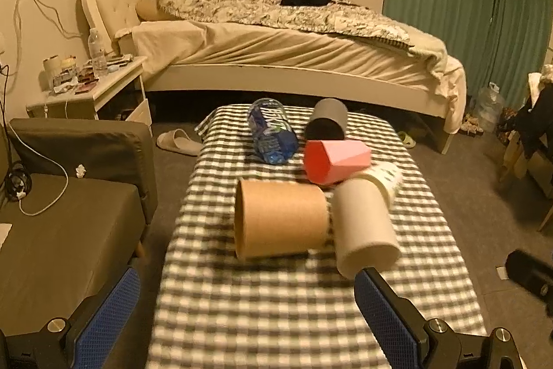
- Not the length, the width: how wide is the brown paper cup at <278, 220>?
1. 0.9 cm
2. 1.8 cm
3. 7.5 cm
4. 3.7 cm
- 3. 7.5 cm
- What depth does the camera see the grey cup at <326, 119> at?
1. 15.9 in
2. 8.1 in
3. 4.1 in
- 1. 15.9 in
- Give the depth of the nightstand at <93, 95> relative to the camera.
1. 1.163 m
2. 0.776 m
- 2. 0.776 m
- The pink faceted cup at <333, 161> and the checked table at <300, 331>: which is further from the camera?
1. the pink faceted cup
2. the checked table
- 1. the pink faceted cup
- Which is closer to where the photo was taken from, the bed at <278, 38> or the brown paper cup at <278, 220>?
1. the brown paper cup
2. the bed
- 1. the brown paper cup
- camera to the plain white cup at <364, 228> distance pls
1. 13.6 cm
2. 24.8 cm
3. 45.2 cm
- 2. 24.8 cm
